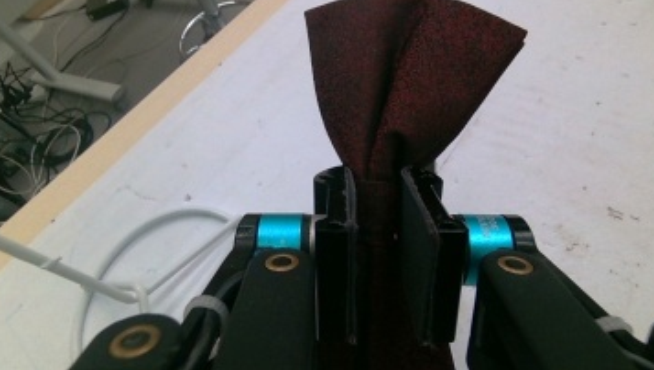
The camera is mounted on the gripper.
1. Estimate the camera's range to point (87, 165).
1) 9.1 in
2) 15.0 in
2
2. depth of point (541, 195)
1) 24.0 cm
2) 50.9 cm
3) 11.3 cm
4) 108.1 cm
1
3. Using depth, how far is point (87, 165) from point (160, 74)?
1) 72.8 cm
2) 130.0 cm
2
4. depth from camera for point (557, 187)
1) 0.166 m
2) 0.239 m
2
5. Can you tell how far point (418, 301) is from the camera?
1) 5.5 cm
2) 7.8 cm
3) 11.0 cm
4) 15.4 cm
2
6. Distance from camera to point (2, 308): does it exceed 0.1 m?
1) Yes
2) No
1
